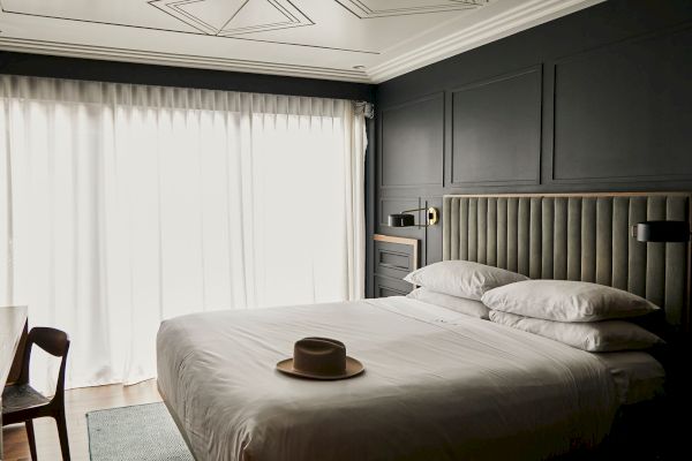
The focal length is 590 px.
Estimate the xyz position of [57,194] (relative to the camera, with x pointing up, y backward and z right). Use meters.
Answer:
(0.25, -4.10, -2.01)

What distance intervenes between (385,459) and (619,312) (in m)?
1.27

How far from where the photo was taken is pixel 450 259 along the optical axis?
3955mm

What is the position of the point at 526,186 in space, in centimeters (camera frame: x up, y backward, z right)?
(26, -341, 104)

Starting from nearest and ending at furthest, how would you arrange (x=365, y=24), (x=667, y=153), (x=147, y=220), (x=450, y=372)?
(x=450, y=372), (x=667, y=153), (x=365, y=24), (x=147, y=220)

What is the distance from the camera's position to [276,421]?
178cm

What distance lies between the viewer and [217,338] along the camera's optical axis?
107 inches

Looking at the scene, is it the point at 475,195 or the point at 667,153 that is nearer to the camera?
the point at 667,153

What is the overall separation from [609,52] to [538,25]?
0.53 meters

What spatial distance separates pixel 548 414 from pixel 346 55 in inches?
115

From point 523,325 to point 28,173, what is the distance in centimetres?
335

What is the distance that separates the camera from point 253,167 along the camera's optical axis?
466 cm

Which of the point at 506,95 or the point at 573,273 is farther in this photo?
the point at 506,95

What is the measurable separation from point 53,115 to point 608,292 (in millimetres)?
3628

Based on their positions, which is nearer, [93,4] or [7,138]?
[93,4]

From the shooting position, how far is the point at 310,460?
173cm

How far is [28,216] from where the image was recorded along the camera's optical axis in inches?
159

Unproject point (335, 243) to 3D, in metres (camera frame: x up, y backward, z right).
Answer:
(-0.11, -4.98, -0.09)

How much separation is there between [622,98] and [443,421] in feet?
6.11

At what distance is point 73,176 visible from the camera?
413 centimetres

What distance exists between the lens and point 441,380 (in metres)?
2.08

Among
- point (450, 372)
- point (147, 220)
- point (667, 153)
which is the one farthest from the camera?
point (147, 220)

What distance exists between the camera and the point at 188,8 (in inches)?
124
